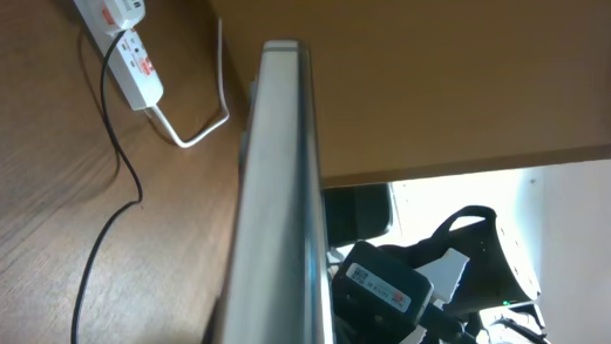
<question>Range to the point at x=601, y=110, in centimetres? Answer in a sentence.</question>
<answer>The point at x=601, y=110 sits about 79 cm away.</answer>
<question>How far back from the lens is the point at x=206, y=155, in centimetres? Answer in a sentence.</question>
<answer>That's 69 cm.</answer>
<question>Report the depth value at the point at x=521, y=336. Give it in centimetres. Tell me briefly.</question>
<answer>Around 41 cm.</answer>
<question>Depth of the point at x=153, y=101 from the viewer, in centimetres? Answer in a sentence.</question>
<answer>The point at x=153, y=101 sits about 51 cm away.</answer>
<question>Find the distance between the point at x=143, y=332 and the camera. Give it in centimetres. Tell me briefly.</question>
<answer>45 cm from the camera.</answer>
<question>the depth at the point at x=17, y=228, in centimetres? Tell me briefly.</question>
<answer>Approximately 32 cm.</answer>
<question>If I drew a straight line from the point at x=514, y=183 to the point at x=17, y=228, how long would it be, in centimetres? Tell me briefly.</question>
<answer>Straight line: 297 cm.</answer>
